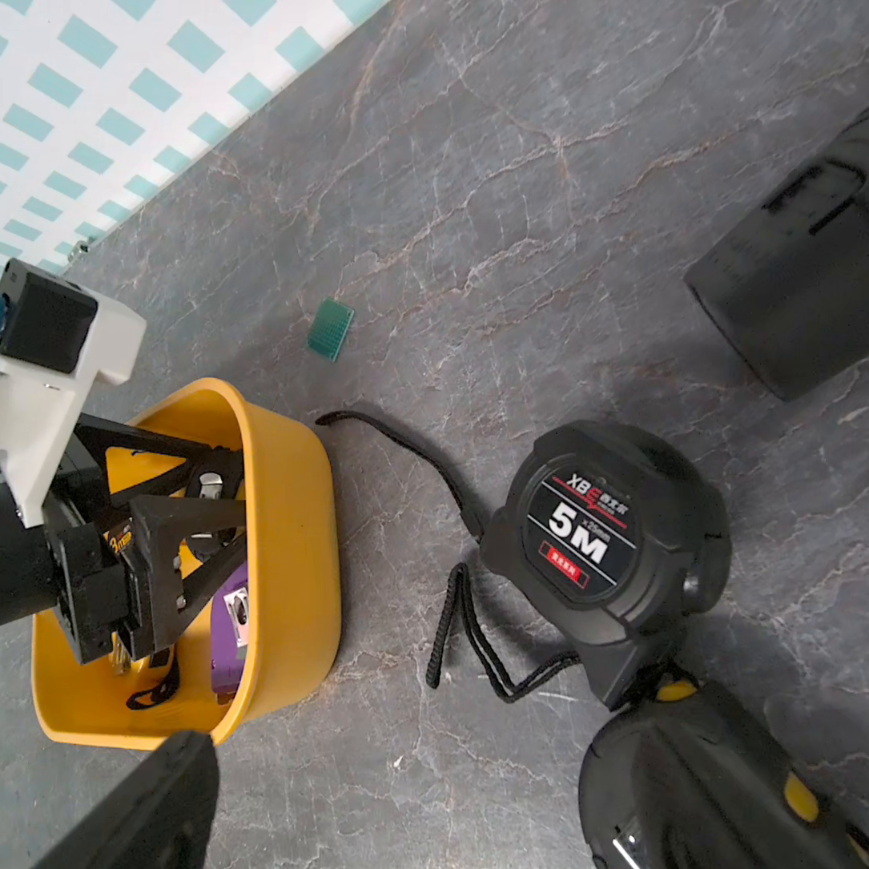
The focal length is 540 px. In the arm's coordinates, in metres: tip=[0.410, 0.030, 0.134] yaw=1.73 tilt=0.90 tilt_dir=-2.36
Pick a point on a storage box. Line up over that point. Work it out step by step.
Storage box: at (294, 533)
Going straight down, the gripper lands at: (597, 701)
Gap right in the picture ~ -0.143 m
Gap up in the picture ~ 0.056 m
Picture right, in the arm's axes = (cos(yaw), sin(yaw)) = (cos(1.73), sin(1.73)) = (-0.159, 0.987)
Picture up, in the arm's axes = (-sin(yaw), cos(yaw)) = (-0.987, -0.159)
Move = gap right * picture right + gap up * picture up = -0.143 * (-0.159, 0.987) + 0.056 * (-0.987, -0.159) = (-0.033, -0.150) m
Target = tip + move = (0.410, 0.030) + (-0.033, -0.150) = (0.377, -0.120) m
Distance to move = sqrt((-0.033)**2 + (-0.150)**2) = 0.154 m
Lined up to begin with (within 0.02 m)? 0.154 >= 0.02, so no
